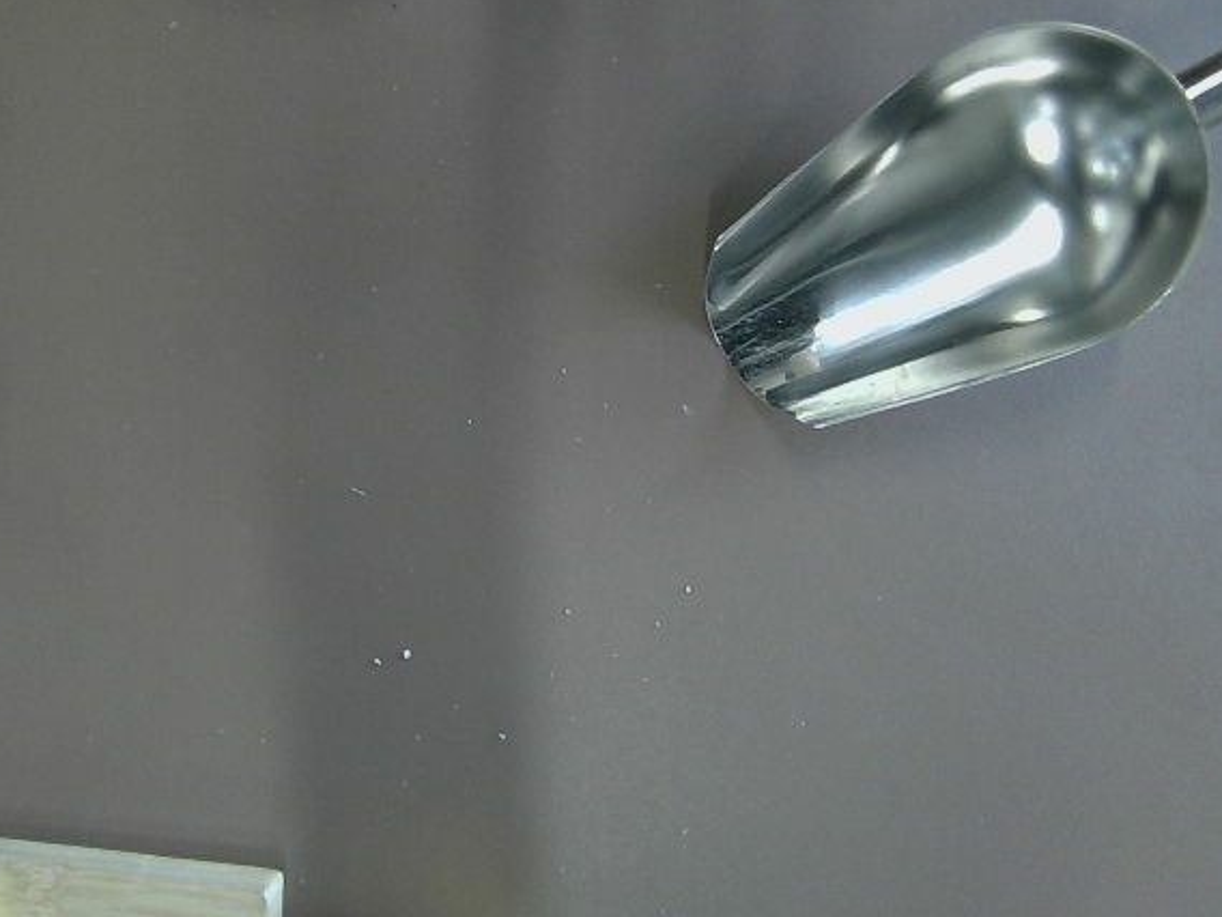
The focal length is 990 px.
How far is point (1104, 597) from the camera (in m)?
0.34
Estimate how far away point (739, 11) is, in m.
0.33
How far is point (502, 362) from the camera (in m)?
0.35
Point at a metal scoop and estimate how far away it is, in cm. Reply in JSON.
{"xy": [962, 229], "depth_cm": 30.5}
